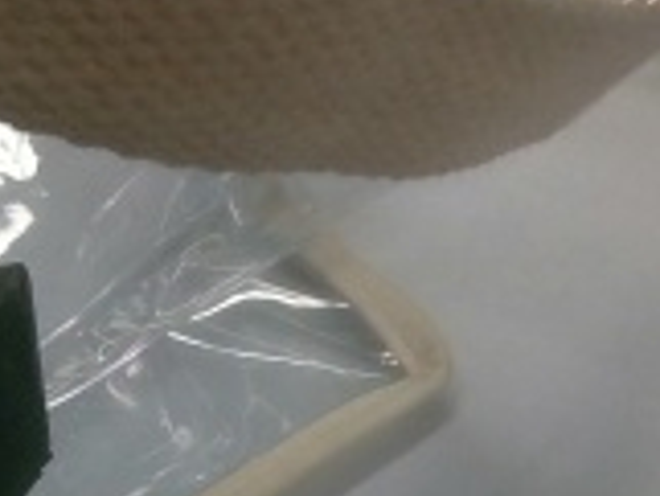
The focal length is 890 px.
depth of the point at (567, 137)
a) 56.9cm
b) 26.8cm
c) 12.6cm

b

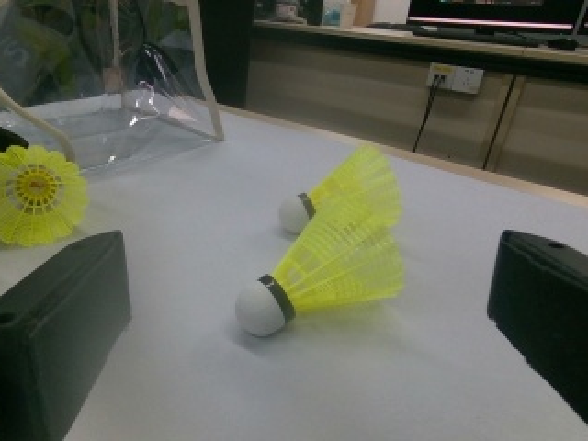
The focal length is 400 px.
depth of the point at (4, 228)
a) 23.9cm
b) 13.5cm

a

